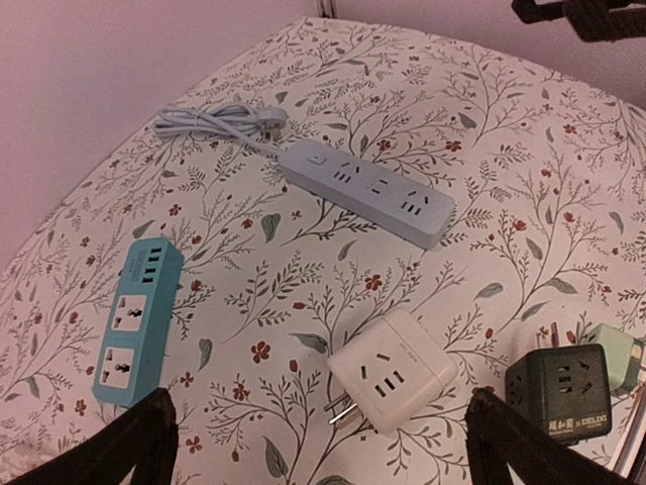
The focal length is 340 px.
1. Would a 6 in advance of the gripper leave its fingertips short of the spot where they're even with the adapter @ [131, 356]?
no
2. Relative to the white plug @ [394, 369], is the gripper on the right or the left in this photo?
left
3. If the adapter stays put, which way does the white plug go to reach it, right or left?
left
